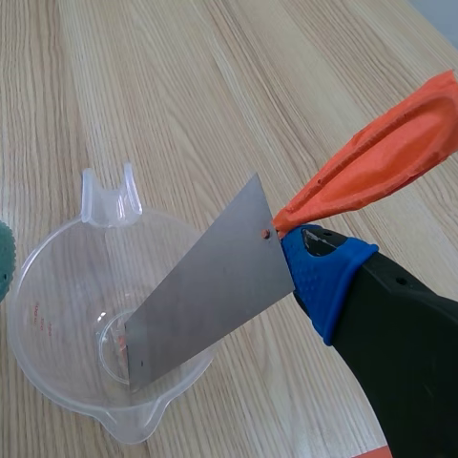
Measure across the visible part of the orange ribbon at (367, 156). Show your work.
Real span: about 1.7 cm
Edges: (353, 137), (393, 192)
Span in the image = sqrt((393 - 353)^2 + (192 - 137)^2) = 68 px
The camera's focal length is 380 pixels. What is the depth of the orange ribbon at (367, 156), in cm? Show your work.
Depth = focal length * real span / span in the image = 380 * 1.7 / 68 = 9.5 cm
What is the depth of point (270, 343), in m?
0.24
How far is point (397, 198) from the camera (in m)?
0.29
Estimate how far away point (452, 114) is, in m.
0.08
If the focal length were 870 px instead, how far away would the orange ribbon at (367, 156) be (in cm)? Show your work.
Depth = focal length * real span / span in the image = 870 * 1.7 / 68 = 21.8 cm
